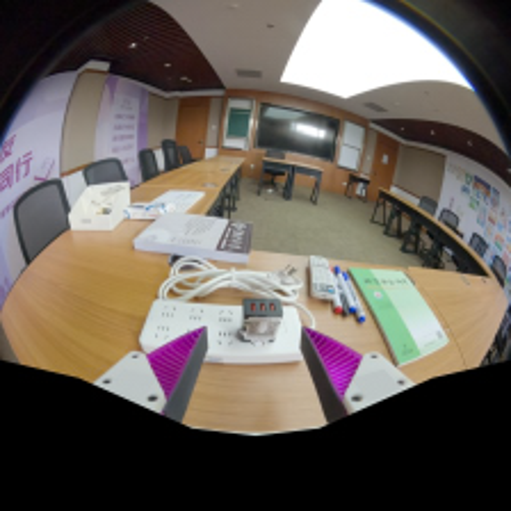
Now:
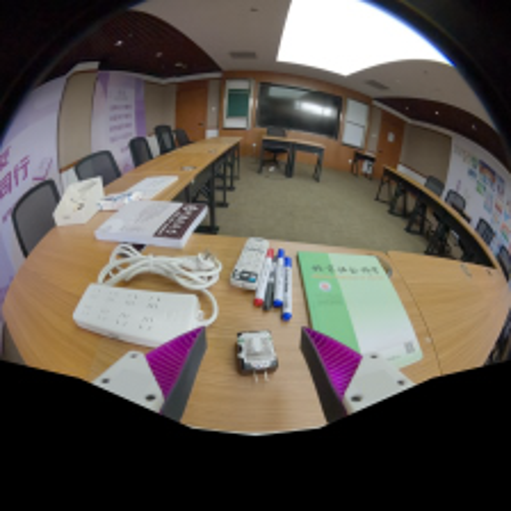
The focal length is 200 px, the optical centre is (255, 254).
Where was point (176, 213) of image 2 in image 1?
[228, 228]
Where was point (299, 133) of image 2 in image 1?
[298, 156]
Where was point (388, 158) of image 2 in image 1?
[382, 180]
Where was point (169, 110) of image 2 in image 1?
[171, 125]
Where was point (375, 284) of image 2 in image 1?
[408, 292]
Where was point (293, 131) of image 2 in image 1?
[291, 153]
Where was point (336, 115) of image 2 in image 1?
[332, 138]
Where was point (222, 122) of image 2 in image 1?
[222, 141]
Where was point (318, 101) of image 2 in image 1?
[315, 124]
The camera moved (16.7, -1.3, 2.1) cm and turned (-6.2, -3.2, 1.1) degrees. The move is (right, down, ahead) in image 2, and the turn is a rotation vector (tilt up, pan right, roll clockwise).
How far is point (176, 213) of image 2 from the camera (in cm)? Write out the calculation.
Match in image 1: (228, 228)
Lens distortion: too large to triangulate
Depth by eye ~ 50.5 cm
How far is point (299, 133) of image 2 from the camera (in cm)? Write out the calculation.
Match in image 1: (298, 156)
Lens distortion: too large to triangulate
Depth by eye ~ 456.0 cm
